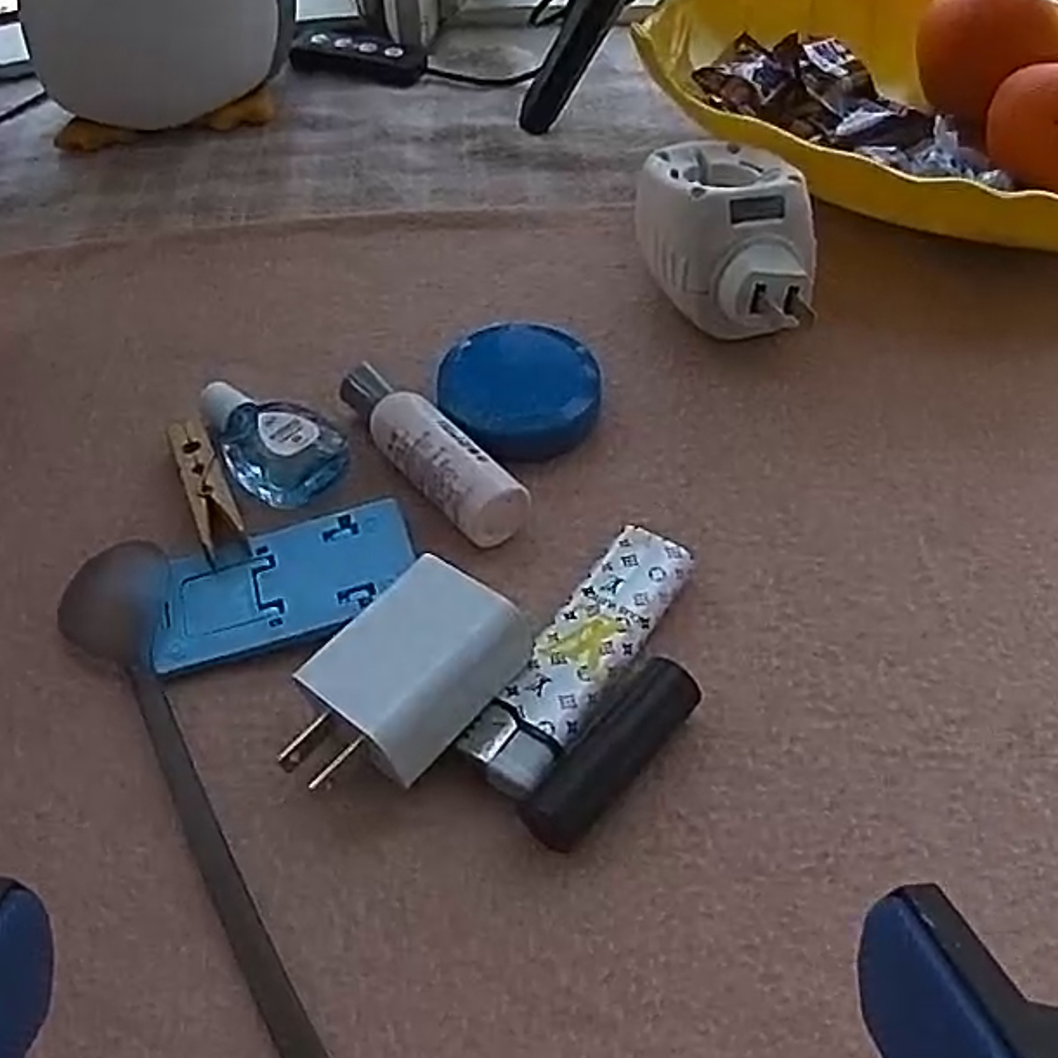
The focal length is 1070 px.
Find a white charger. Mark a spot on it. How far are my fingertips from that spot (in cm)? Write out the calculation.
Where the fingertips would meet: at (459, 887), depth: about 12.9 cm
White charger: at (411, 692), depth: about 24.3 cm
Ahead = object depth - fingertip depth = 24.3 - 12.9 = 11.4 cm
Right of the fingertips: about -1.0 cm
Down from the fingertips: about -1.4 cm
Total distance = sqrt(ahead^2 + right^2 + down^2) = sqrt(11.4^2 + (-1.0)^2 + (-1.4)^2) = 11.5 cm
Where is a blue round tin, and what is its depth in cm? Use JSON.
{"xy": [519, 392], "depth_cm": 31.5}
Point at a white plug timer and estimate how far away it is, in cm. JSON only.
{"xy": [727, 238], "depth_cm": 31.5}
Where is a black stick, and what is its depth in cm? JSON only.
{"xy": [611, 757], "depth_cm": 24.2}
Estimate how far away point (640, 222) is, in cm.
34.8
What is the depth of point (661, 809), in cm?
24.9
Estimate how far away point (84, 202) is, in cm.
42.3
